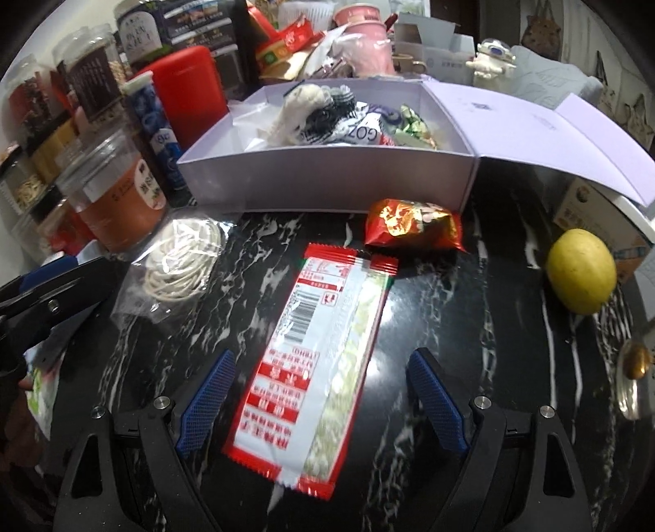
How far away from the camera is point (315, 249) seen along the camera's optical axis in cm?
16.1

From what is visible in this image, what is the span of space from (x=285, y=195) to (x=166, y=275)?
0.346 feet

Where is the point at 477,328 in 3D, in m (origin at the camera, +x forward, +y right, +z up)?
(0.126, 0.091, -0.029)

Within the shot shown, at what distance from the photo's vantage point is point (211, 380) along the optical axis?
89 millimetres

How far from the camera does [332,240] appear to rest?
17.4 centimetres

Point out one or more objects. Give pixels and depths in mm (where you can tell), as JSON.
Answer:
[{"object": "long red-and-white snack packet", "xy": [317, 364], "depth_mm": 118}, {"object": "open lavender box", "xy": [328, 180], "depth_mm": 164}, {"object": "lemon", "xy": [581, 276]}, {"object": "spoon", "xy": [633, 377]}, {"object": "small red foil packet", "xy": [414, 225], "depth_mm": 135}]

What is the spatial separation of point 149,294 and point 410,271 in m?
0.178

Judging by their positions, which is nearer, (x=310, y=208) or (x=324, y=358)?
(x=324, y=358)

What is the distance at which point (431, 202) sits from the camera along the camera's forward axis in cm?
16.1

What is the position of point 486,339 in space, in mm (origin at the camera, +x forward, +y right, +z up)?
(122, 96, -35)

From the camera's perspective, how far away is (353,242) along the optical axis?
0.171 m

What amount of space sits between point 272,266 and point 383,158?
101mm

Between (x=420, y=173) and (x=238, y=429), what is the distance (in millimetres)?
183

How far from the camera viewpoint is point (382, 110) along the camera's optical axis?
0.624 ft

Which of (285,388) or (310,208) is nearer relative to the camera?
(285,388)

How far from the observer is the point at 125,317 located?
0.158 m

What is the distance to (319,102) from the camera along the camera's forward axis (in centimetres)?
16.5

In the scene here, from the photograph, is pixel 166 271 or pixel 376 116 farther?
pixel 376 116
